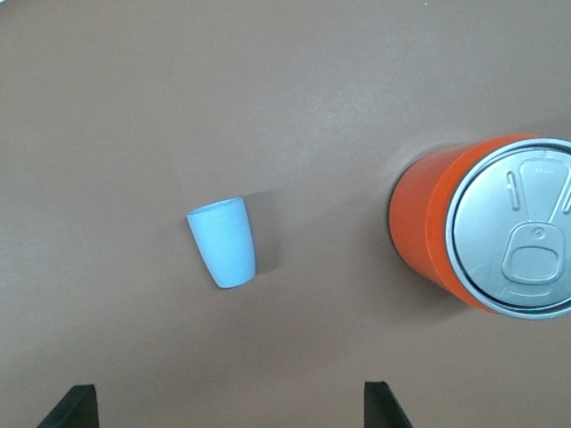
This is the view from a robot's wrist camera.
Prompt: Determine the left-right offset of the small light-blue cup at (224, 242) from the fingertips.
Response: 0.032 meters to the left to line up with the small light-blue cup at (224, 242).

Prompt: Quick one: fingertip distance to the orange can at (503, 223)?
Response: Roughly 0.341 meters.

Prompt: Would the hand remain short of the small light-blue cup at (224, 242) following a 0.92 meters forward move along its axis?
Response: No.

